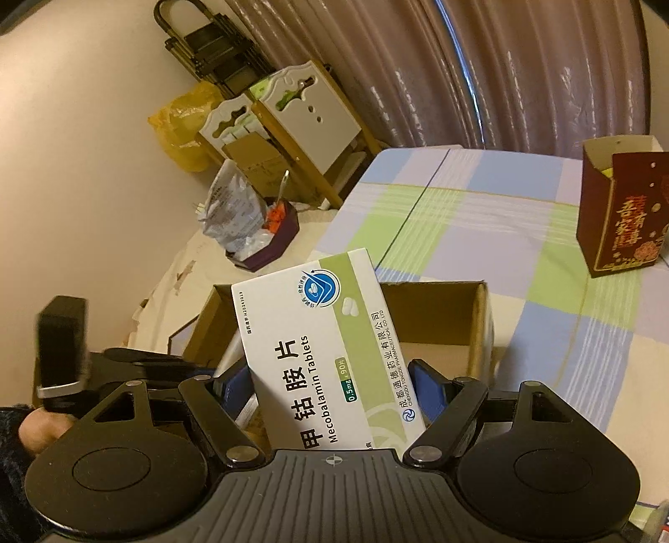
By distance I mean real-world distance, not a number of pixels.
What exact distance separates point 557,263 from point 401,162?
36.1 centimetres

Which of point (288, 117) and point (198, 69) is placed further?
point (198, 69)

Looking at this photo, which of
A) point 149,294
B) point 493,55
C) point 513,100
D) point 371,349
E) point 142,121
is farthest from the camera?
point 149,294

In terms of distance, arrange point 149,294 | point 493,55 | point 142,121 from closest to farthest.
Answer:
point 493,55 → point 142,121 → point 149,294

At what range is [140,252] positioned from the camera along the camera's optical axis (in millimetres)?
1398

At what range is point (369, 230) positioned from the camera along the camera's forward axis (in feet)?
1.65

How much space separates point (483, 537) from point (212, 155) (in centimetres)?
145.3

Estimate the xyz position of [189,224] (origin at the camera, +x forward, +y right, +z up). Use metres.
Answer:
(1.555, -0.789, 0.355)

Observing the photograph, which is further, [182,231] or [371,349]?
[182,231]

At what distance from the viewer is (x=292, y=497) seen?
45mm

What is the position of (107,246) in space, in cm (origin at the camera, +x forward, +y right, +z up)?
(124.7, -112.5, 21.3)

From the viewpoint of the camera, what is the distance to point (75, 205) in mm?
1057

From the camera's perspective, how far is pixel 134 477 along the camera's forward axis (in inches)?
1.66

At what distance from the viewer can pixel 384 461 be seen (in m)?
0.06

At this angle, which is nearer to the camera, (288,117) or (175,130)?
(288,117)

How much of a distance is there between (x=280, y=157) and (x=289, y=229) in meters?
0.27

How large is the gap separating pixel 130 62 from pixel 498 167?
5.457ft

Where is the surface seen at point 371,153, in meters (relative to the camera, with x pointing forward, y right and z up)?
(1.304, 0.166, 0.607)

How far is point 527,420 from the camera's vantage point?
0.06m

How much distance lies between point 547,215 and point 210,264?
1.28 m

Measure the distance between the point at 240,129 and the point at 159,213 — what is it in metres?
0.71

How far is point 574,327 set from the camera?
264 mm

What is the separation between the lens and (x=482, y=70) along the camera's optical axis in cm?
95.0
